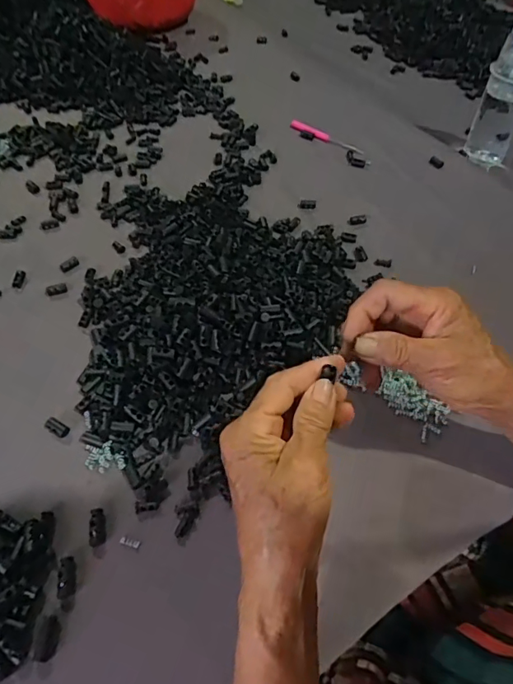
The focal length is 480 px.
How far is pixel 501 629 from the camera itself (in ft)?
1.095

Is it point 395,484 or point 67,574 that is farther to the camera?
point 395,484

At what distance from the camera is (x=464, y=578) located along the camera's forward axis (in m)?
0.428

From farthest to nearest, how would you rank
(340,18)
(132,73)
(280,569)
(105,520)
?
1. (340,18)
2. (132,73)
3. (105,520)
4. (280,569)

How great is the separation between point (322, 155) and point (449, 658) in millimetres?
567

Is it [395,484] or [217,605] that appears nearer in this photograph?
[217,605]

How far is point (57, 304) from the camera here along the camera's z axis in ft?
1.592

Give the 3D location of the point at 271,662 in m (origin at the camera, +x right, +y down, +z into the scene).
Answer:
(0.007, 0.146, 0.229)

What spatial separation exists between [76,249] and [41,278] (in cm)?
5.0

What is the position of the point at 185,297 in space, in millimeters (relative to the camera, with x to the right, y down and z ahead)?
(-62, -40, 428)

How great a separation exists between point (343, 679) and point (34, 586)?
24.8cm

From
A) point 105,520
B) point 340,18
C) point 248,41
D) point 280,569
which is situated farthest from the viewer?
point 340,18

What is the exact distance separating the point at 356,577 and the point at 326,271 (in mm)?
286

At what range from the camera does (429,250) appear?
1.915 feet

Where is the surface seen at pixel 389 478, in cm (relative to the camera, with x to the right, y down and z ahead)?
(10.5, 10.6, 38.0)

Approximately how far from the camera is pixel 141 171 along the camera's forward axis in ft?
2.004

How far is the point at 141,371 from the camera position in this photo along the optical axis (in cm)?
41.6

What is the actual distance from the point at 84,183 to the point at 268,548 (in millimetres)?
510

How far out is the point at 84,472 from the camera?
15.06 inches

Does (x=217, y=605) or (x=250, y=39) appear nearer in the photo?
(x=217, y=605)

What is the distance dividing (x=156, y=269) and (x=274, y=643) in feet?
1.161

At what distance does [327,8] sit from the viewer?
102.2cm

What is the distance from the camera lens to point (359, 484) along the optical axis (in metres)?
0.377
